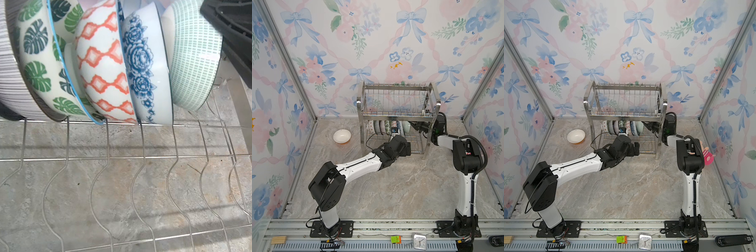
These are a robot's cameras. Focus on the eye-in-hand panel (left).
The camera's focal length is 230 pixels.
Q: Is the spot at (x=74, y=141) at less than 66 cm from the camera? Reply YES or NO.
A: YES
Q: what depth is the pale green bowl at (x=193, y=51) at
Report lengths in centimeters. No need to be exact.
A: approx. 21 cm
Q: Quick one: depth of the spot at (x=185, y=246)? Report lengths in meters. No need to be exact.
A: approx. 0.24 m
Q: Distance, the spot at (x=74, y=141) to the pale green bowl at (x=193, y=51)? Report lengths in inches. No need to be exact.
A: approx. 7 in
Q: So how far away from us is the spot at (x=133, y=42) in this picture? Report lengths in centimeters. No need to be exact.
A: approx. 22 cm
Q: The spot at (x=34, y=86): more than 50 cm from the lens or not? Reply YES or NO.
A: NO
